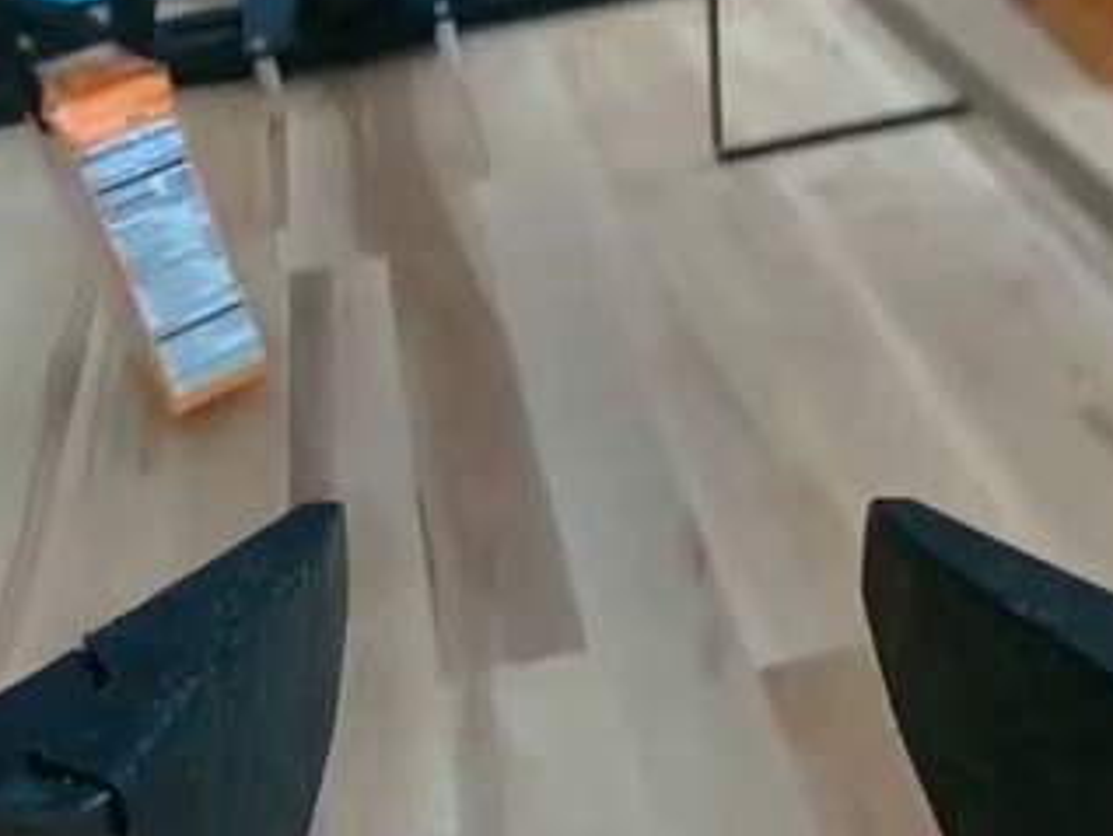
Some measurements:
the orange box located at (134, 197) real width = 4 cm
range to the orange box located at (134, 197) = 38 cm
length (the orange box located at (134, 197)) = 13 cm
